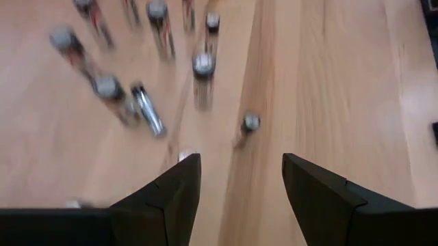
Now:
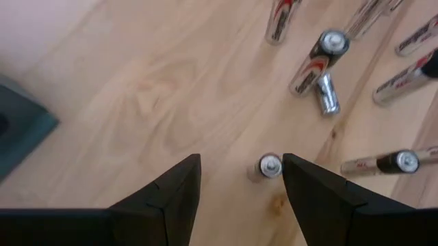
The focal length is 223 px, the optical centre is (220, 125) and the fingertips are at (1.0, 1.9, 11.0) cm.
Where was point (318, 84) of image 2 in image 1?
[141, 111]
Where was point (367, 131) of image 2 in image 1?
[197, 136]
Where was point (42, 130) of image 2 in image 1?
out of view
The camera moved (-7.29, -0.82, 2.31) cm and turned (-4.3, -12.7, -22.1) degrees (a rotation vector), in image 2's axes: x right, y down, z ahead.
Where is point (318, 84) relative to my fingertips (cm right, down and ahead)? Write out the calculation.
Match in image 1: (141, 111)
Lens distortion: small
Corrected for the turn = (141, 111) rotated by (4.3, 12.7, 22.1) degrees = (205, 77)
Parallax in x = 205 - 318 = -113 px
Pixels from centre = 205 - 220 = -15 px
Depth = (focal length × move right - pixels from centre × move ahead) / parallax = (223 × (-7.29) - (-15) × 2.31) / (-113) = (-1625.67 - (-34.65)) / (-113) = -1591.02 / (-113) = 14.1 cm
Right of the camera = (x - centre x) × depth / focal length = (318 - 220) × 14.1 / 223 = 6.2 cm
Down from the camera = (y - centre y) × depth / focal length = (84 - 125) × 14.1 / 223 = -2.6 cm
Offset = (right, down, depth) - fingertips = (6.2, -2.6, 14.1) - (1.0, 1.9, 11.0) = (5.2, -4.5, 3.1) cm
Would the fingertips close on that exact spot? no
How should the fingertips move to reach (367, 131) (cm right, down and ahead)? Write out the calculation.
Match in image 1: (197, 136)
Lens distortion: small
Corrected for the turn = (197, 136) rotated by (4.3, 12.7, 22.1) degrees = (246, 120)
Parallax in x = 246 - 367 = -121 px
Pixels from centre = 246 - 220 = 26 px
Depth = (focal length × move right - pixels from centre × move ahead) / parallax = (223 × (-7.29) - 26 × 2.31) / (-121) = (-1625.67 - 60.06) / (-121) = -1685.73 / (-121) = 13.9 cm
Right of the camera = (x - centre x) × depth / focal length = (367 - 220) × 13.9 / 223 = 9.2 cm
Down from the camera = (y - centre y) × depth / focal length = (131 - 125) × 13.9 / 223 = 0.4 cm
Offset = (right, down, depth) - fingertips = (9.2, 0.4, 13.9) - (1.0, 1.9, 11.0) = (8.2, -1.5, 2.9) cm
Would the fingertips close on that exact spot? no
